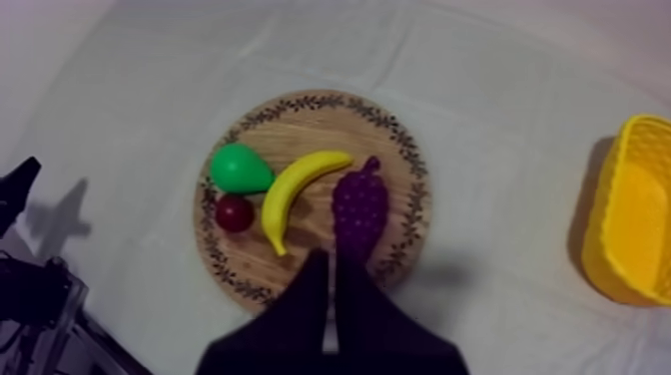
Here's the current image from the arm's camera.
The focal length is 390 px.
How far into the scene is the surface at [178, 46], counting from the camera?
The surface at [178, 46] lies at roughly 61.8cm from the camera.
